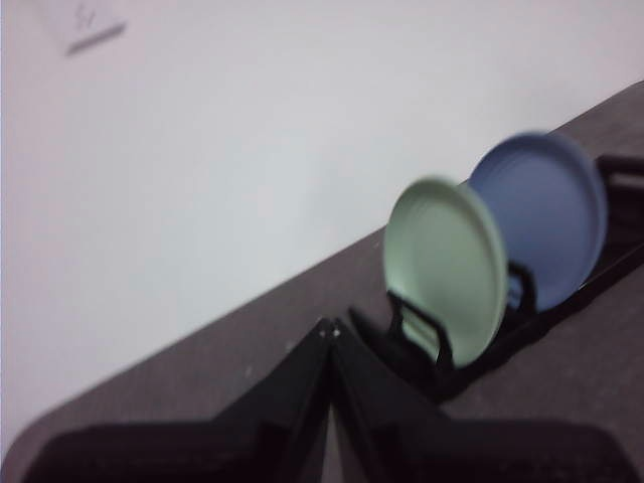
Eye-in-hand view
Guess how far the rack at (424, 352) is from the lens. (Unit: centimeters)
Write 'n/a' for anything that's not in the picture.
48.0 centimetres
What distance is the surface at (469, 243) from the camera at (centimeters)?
44.7 centimetres
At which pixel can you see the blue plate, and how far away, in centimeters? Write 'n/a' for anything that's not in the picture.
(548, 227), 49.3 centimetres
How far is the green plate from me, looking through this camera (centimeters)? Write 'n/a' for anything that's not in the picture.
48.6 centimetres
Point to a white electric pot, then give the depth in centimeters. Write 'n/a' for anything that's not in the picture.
n/a
